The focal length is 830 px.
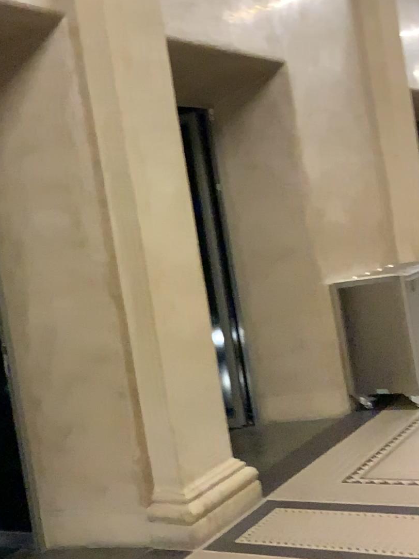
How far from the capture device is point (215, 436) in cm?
456

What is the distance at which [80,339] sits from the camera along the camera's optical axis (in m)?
4.25

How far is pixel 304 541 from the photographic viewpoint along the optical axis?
12.9ft

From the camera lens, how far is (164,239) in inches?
171

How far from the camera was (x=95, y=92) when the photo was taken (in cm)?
415

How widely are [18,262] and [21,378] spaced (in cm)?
62

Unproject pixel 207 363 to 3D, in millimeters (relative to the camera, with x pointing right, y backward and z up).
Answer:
(-12, -4538, -458)

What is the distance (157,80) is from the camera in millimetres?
4367

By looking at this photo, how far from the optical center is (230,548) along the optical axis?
3962mm

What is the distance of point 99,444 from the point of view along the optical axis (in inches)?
168

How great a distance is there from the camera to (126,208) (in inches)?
165

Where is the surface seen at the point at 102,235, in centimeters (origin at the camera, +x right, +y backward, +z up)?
(-54, -418, 22)

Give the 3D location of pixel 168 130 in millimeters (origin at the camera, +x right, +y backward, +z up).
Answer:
(-219, -4437, 802)
